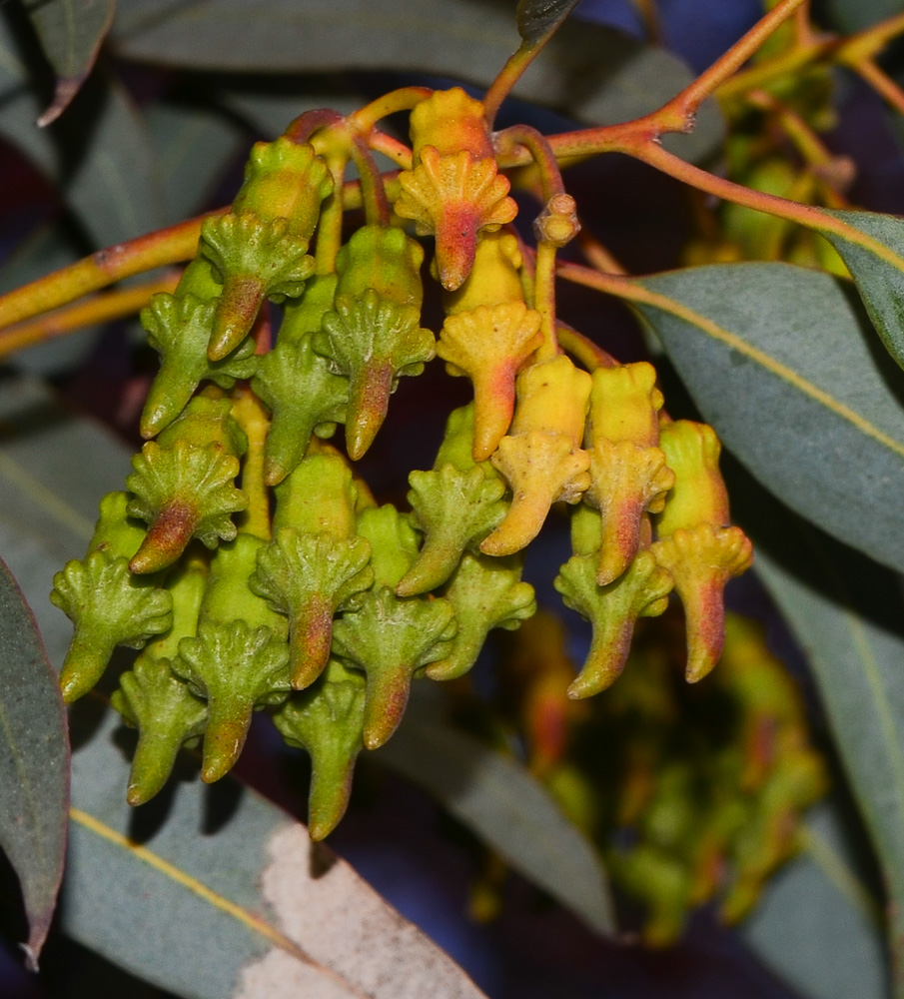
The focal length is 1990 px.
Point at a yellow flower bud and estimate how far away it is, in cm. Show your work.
Location: (699, 539)
Edges: (689, 422), (707, 671)
Apparent size = √((707 − 689)² + (671 − 422)²) = 250 px
True size ≈ 2.2 cm
Distance from the camera = focal length × true size / apparent size = 1990 × 2.2 / 250 = 17.5 cm
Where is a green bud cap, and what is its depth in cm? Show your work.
Location: (327, 741)
Edges: (325, 837), (331, 659)
Apparent size = √((331 − 325)² + (837 − 659)²) = 178 px
True size ≈ 1.6 cm
Distance from the camera = focal length × true size / apparent size = 1990 × 1.6 / 178 = 17.9 cm
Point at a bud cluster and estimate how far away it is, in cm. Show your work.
Location: (298, 508)
Edges: (118, 706), (573, 233)
Apparent size = √((573 − 118)² + (706 − 233)²) = 656 px
True size ≈ 5.7 cm
Distance from the camera = focal length × true size / apparent size = 1990 × 5.7 / 656 = 17.3 cm
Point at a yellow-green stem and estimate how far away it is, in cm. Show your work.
Location: (254, 461)
Edges: (246, 385), (258, 536)
Apparent size = √((258 − 246)² + (536 − 385)²) = 151 px
True size ≈ 1.4 cm
Distance from the camera = focal length × true size / apparent size = 1990 × 1.4 / 151 = 18.5 cm
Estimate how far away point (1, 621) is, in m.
0.17
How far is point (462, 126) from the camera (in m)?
0.18
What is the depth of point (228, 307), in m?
0.17
